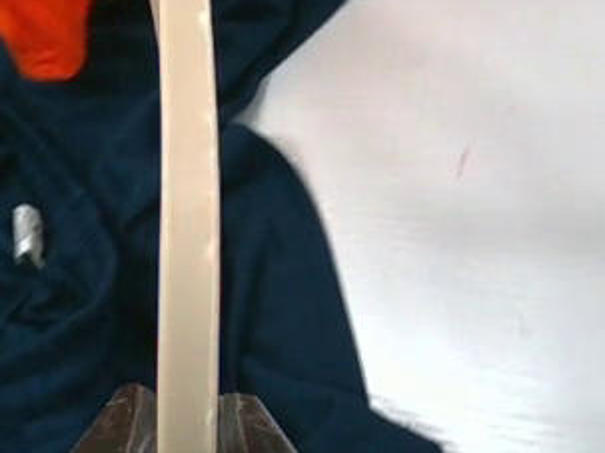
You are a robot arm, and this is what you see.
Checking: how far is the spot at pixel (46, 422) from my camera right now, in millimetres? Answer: around 338 mm
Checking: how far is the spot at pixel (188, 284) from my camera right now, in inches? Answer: around 4.0 in
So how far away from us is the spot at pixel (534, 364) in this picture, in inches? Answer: around 15.6 in
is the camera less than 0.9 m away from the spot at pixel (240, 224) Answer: yep
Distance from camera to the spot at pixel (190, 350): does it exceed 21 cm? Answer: nope
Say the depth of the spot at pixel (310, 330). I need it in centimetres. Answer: around 42.6 cm
